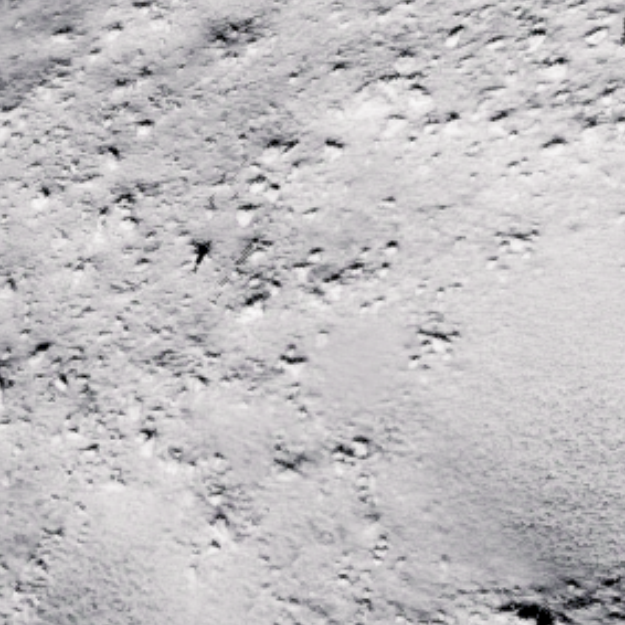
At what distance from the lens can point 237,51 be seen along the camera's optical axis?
3174mm

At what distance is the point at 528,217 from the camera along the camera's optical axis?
2.38m

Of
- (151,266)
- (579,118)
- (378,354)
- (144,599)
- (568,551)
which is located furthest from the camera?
(151,266)

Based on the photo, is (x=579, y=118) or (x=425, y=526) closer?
(x=425, y=526)

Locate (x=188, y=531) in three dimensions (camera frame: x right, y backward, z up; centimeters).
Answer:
(-39, -213, -69)

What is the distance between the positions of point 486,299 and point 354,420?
536mm

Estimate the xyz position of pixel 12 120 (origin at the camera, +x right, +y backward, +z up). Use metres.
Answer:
(-1.47, -3.40, 0.93)

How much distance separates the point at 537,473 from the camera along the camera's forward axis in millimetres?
2016

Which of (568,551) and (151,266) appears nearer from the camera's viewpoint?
(568,551)

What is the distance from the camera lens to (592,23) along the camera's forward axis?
263 centimetres

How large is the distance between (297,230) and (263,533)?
1.11 metres

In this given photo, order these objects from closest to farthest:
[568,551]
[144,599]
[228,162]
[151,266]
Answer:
[568,551] < [144,599] < [151,266] < [228,162]

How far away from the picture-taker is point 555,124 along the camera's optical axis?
2.50 meters

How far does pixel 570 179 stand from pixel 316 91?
1022 millimetres

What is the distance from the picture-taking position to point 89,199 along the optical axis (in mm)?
2989

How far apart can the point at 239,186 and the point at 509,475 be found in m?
1.47

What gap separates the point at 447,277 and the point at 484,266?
0.36 ft

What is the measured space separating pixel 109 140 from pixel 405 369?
5.73 feet

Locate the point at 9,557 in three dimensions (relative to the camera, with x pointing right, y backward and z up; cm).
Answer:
(-104, -220, -84)

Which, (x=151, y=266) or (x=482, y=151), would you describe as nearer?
(x=482, y=151)

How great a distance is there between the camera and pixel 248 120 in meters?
2.97

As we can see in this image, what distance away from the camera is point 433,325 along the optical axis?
2.31 m

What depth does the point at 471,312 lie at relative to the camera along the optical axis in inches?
90.3
